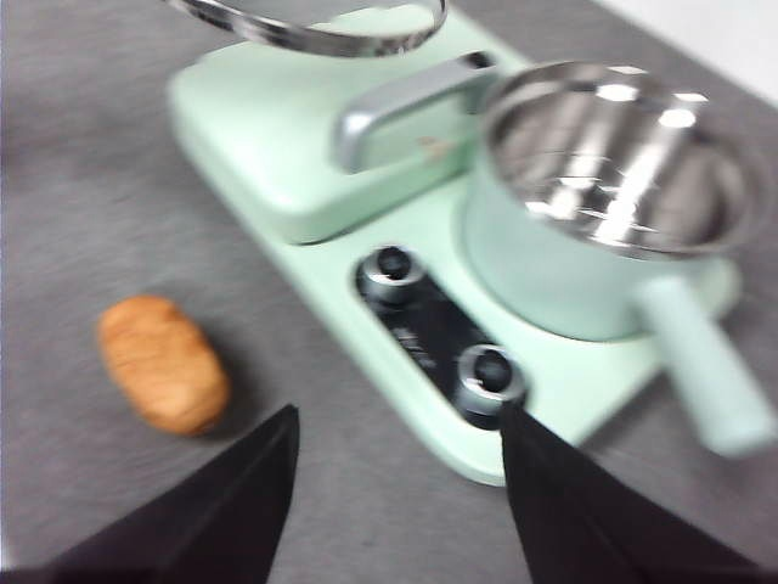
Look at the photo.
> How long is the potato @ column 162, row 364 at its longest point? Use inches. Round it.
4in
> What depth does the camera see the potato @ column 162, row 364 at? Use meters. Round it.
0.31m
